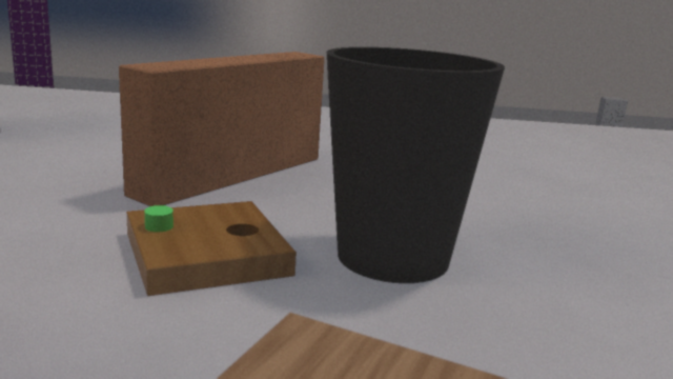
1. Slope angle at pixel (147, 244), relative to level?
Approx. 0 degrees
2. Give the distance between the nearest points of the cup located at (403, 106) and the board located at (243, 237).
Approx. 0.023 m
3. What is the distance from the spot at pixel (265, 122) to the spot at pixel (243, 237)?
Approx. 0.125 m
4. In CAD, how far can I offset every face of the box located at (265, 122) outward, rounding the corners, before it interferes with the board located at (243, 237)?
Approx. 0.030 m
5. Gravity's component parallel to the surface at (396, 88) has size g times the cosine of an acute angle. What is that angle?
Approx. 7 degrees
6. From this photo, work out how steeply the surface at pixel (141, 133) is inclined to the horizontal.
Approx. 90 degrees
